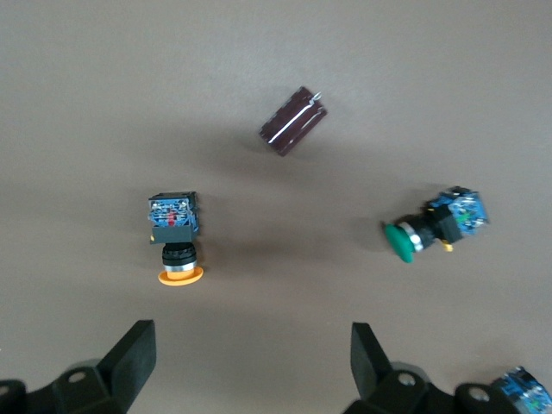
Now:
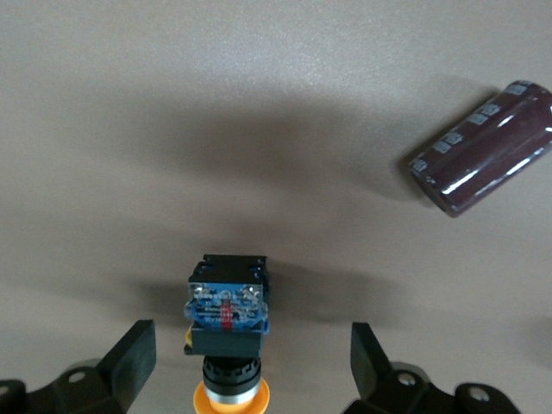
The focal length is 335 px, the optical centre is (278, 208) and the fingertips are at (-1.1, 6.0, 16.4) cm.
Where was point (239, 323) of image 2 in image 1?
[177, 221]
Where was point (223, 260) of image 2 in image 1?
[170, 193]
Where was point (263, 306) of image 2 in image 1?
[191, 213]
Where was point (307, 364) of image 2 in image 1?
[227, 258]
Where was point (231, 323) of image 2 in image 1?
[173, 221]
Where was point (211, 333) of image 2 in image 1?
[163, 228]
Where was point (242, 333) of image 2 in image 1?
[179, 227]
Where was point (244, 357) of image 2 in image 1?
[182, 242]
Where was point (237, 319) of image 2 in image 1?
[176, 219]
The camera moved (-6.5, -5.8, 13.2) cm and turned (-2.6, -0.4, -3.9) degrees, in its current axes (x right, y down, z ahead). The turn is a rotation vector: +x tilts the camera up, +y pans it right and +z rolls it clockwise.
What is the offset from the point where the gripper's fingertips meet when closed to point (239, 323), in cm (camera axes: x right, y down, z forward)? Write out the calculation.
In image 1: (177, 221)
Lens distortion: small
Without the rotation = (177, 221) rotated by (2.6, 0.4, 3.9) degrees = (179, 199)
Parallax in y = 199 − 323 = -124 px
Pixels from centre = 199 − 208 = -9 px
Depth = (focal length × move down − pixels from centre × move ahead) / parallax = (335 × (-5.8) − (-9) × 13.2) / (-124) = (-1943 − (-118.8)) / (-124) = -1824.2 / (-124) = 14.7 cm
Right of the camera = (x − centre x) × depth / focal length = (239 − 278) × 14.7 / 335 = -1.7 cm
Down from the camera = (y − centre y) × depth / focal length = (323 − 208) × 14.7 / 335 = 5.0 cm
From the fingertips = (right, down, depth) − fingertips = (-1.7, 5.0, 14.7) − (-1.1, 6.0, 16.4) = (-0.6, -1.0, -1.7) cm
Between the fingers? maybe
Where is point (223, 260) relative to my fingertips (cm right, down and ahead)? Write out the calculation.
In image 1: (170, 193)
Lens distortion: small
Without the rotation = (170, 193) rotated by (2.6, 0.4, 3.9) degrees = (174, 171)
Parallax in y = 171 − 260 = -89 px
Pixels from centre = 171 − 208 = -37 px
Depth = (focal length × move down − pixels from centre × move ahead) / parallax = (335 × (-5.8) − (-37) × 13.2) / (-89) = (-1943 − (-488.4)) / (-89) = -1454.6 / (-89) = 16.3 cm
Right of the camera = (x − centre x) × depth / focal length = (223 − 278) × 16.3 / 335 = -2.7 cm
Down from the camera = (y − centre y) × depth / focal length = (260 − 208) × 16.3 / 335 = 2.5 cm
From the fingertips = (right, down, depth) − fingertips = (-2.7, 2.5, 16.3) − (-1.1, 6.0, 16.4) = (-1.6, -3.5, -0.1) cm
Between the fingers? no
